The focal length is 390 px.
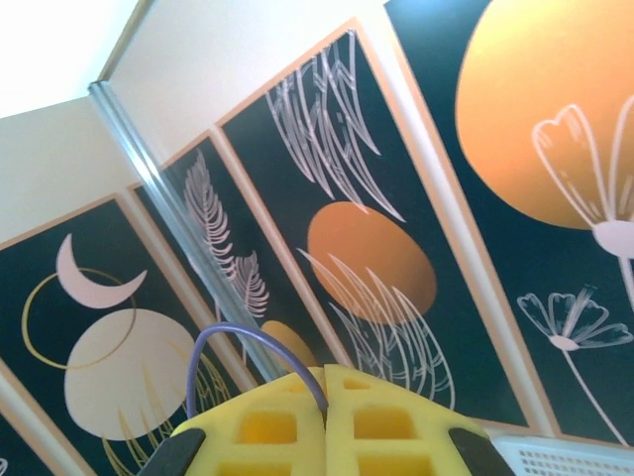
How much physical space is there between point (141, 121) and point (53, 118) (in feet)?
0.517

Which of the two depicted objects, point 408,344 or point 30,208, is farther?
point 30,208

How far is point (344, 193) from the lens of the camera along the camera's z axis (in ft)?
1.868

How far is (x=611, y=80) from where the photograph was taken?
32.7 cm

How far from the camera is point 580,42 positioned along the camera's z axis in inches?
12.84

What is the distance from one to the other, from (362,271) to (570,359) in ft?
0.988

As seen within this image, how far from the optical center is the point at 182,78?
2.145ft

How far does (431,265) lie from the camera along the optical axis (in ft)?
1.772

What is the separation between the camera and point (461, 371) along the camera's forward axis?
60.9cm

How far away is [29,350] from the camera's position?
2.215ft

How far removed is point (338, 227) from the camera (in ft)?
2.009

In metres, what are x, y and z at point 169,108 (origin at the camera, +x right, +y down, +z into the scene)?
(-0.271, -0.246, 0.719)

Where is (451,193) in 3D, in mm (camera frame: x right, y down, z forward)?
(161, -58, 467)

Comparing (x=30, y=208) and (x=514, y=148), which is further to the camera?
(x=30, y=208)

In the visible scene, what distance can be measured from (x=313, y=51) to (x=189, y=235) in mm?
540

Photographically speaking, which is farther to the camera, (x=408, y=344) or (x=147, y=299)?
(x=147, y=299)

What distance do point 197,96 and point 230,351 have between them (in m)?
0.575
